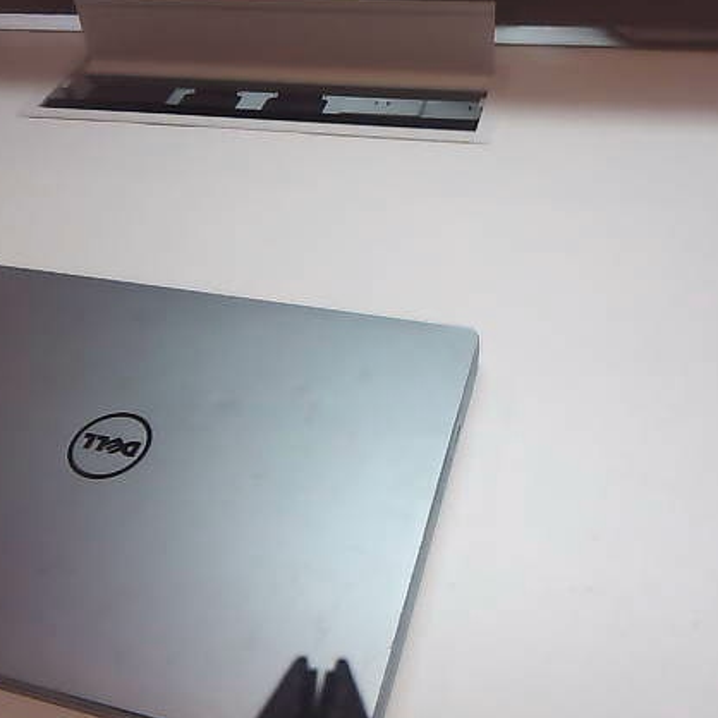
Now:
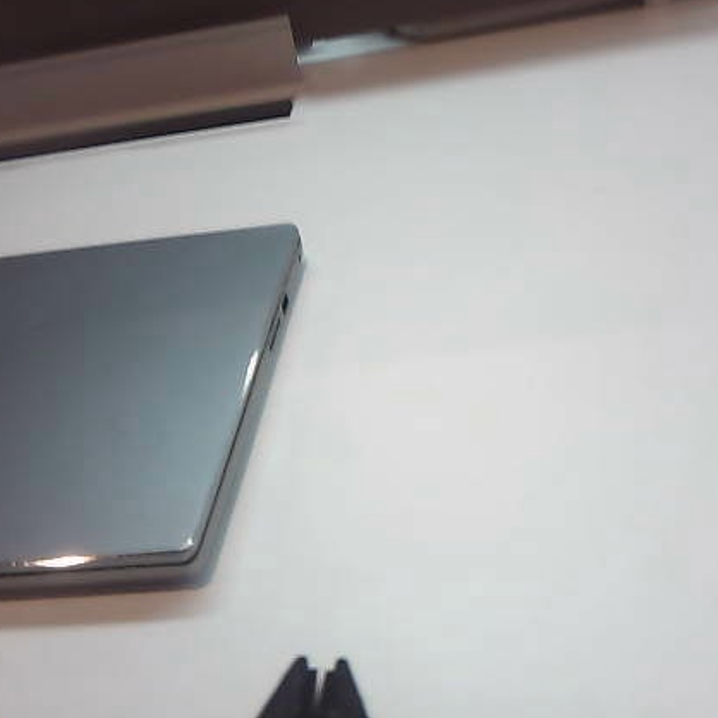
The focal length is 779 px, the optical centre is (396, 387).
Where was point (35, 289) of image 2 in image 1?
[218, 348]
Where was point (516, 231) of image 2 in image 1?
[706, 387]
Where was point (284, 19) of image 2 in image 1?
[489, 6]
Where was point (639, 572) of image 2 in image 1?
out of view
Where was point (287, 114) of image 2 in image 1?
[474, 126]
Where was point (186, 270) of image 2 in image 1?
[366, 367]
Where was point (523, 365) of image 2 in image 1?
[692, 590]
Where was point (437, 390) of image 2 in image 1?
[601, 598]
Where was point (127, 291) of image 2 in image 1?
[308, 379]
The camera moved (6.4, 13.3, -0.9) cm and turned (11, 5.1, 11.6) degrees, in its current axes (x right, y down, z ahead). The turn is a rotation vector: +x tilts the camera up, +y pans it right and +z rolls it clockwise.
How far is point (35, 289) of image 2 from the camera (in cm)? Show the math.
Same point in image 1: (218, 348)
Lens distortion: small
With the camera's turn undone = (218, 348) rotated by (-11, -5.1, -11.6) degrees = (152, 544)
Disparity in y = 544 - 289 = 255 px
Pixels from centre = 544 - 387 = 157 px
Depth = (focal length * move down - pixels from centre * move ahead) / disparity = (779 * 13.3 - 157 * (-0.9)) / 255 = (10360.7 - (-141.3)) / 255 = 10502 / 255 = 41.2 cm
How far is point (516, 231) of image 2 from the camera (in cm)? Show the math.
Same point in image 1: (706, 387)
Lens distortion: small
With the camera's turn undone = (706, 387) rotated by (-11, -5.1, -11.6) degrees = (640, 480)
Disparity in y = 480 - 231 = 249 px
Pixels from centre = 480 - 387 = 93 px
Depth = (focal length * move down - pixels from centre * move ahead) / disparity = (779 * 13.3 - 93 * (-0.9)) / 249 = (10360.7 - (-83.7)) / 249 = 10444.4 / 249 = 41.9 cm
